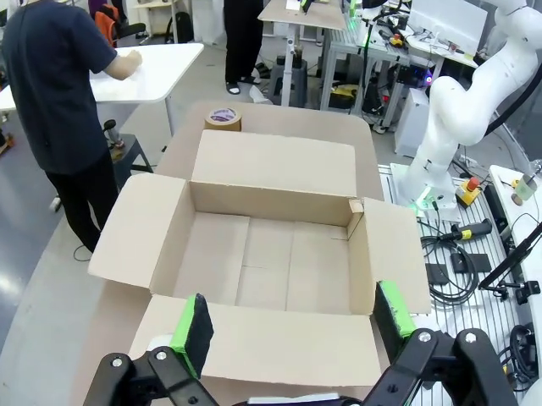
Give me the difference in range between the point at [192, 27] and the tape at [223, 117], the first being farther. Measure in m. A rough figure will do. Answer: 2.70m.
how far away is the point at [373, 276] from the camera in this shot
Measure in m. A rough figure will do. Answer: 0.48m.
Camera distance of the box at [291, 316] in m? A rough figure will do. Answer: 0.44m.
